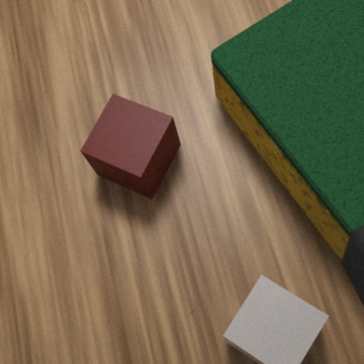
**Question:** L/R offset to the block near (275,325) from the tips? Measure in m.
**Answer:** right by 0.059 m

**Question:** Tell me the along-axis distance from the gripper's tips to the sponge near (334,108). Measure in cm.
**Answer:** 10.5 cm

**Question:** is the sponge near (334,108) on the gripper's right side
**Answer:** yes

